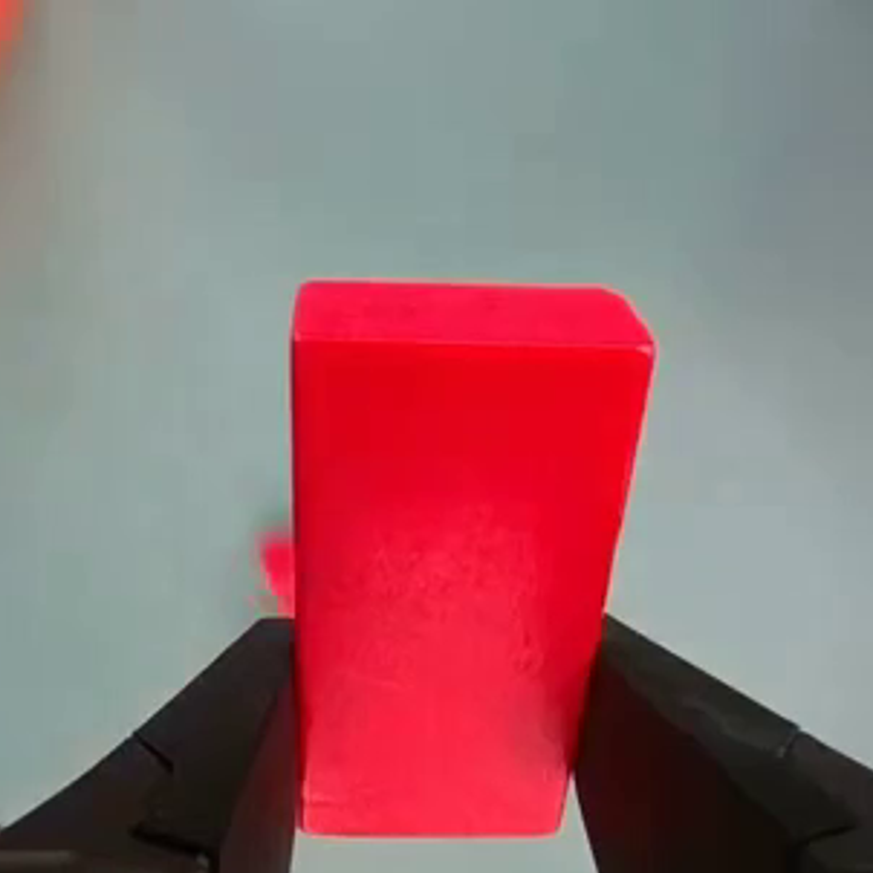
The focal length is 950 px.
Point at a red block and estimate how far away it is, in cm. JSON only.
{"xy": [469, 385], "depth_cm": 7.9}
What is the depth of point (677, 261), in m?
0.216
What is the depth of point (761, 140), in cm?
20.1
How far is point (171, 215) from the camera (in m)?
0.232
